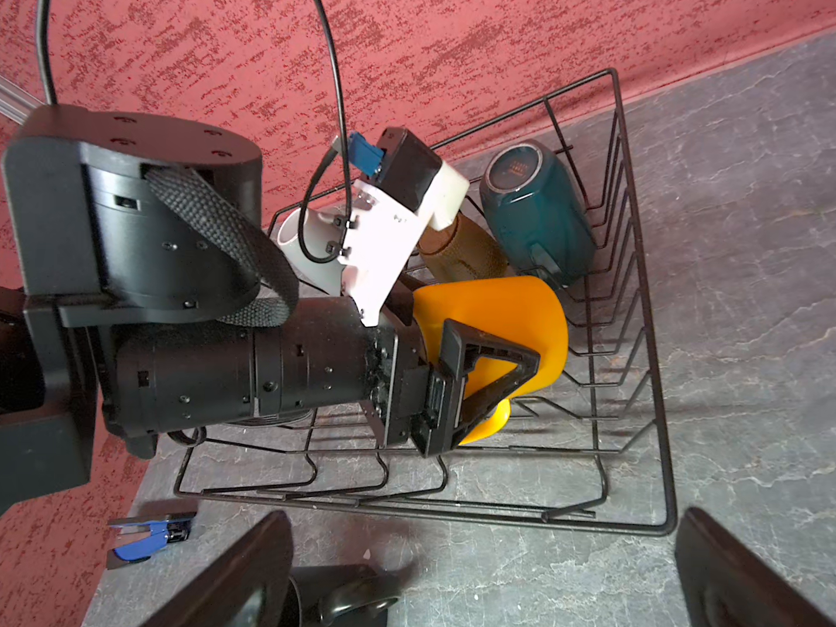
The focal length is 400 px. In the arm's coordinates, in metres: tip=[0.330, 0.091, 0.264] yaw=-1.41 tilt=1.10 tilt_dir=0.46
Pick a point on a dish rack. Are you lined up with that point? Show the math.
Dish rack: pixel (576, 466)
Where the gripper would land if lowered straight down: (647, 555)
Error right in the picture ≈ -0.043 m
Error up in the picture ≈ 0.061 m
Picture right, in the arm's axes = (cos(yaw), sin(yaw)) = (cos(-1.41), sin(-1.41)) = (0.160, -0.987)
Picture up, in the arm's axes = (-sin(yaw), cos(yaw)) = (0.987, 0.160)
Move = error right · picture right + error up · picture up = -0.043 · (0.160, -0.987) + 0.061 · (0.987, 0.160) = (0.053, 0.052) m
Target = tip + move = (0.330, 0.091) + (0.053, 0.052) = (0.383, 0.143) m
Length of the move = √(0.053² + 0.052²) = 0.074 m
Lined up (within 0.02 m)? 0.074 ≥ 0.02, so no
